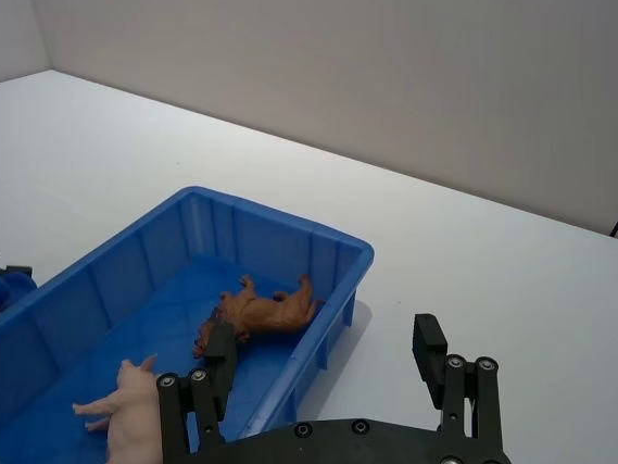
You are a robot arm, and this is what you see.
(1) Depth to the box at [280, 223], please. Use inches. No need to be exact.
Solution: It's roughly 14 in from the lens.
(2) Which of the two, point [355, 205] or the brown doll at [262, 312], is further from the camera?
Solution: Point [355, 205].
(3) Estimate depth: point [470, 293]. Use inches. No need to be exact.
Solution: Depth: 15 in.
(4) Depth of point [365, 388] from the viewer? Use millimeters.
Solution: It's 307 mm away.
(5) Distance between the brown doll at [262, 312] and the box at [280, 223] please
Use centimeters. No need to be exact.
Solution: Roughly 7 cm.
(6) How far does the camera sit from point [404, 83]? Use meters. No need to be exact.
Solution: It's roughly 0.50 m from the lens.
